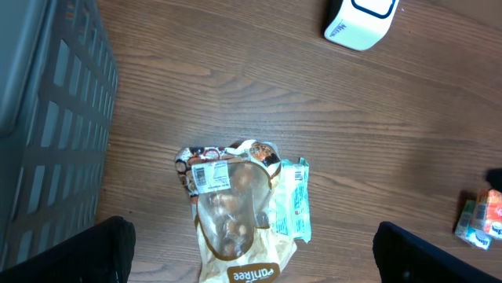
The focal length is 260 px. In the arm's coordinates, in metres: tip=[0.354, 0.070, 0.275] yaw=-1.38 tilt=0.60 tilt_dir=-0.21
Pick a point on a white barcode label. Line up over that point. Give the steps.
White barcode label: at (209, 173)
Going straight down, the gripper lands at: (201, 184)
Gap right in the image ≈ 0.010 m
Gap up in the image ≈ 0.014 m
Image right, in the arm's axes = (cos(yaw), sin(yaw)) = (cos(-1.38), sin(-1.38)) = (0.190, -0.982)
Image up, in the arm's axes = (-sin(yaw), cos(yaw)) = (0.982, 0.190)
Move = gap right × image right + gap up × image up = 0.010 × (0.190, -0.982) + 0.014 × (0.982, 0.190) = (0.016, -0.007) m
Goal = tip + move = (0.354, 0.070) + (0.016, -0.007) = (0.370, 0.063) m
Distance to move = √(0.016² + (-0.007)²) = 0.017 m
Already lined up (within 0.02 m)? 0.017 < 0.02, so yes
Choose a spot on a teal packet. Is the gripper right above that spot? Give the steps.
Teal packet: at (290, 211)
Going straight down, the gripper lands at: (201, 184)
Gap right in the image ≈ 0.129 m
Gap up in the image ≈ -0.041 m
Image right, in the arm's axes = (cos(yaw), sin(yaw)) = (cos(-1.38), sin(-1.38)) = (0.190, -0.982)
Image up, in the arm's axes = (-sin(yaw), cos(yaw)) = (0.982, 0.190)
Move = gap right × image right + gap up × image up = 0.129 × (0.190, -0.982) + (-0.041) × (0.982, 0.190) = (-0.016, -0.134) m
Goal = tip + move = (0.354, 0.070) + (-0.016, -0.134) = (0.338, -0.064) m
Distance to move = √((-0.016)² + (-0.134)²) = 0.135 m
Lined up (within 0.02 m)? 0.135 ≥ 0.02, so no
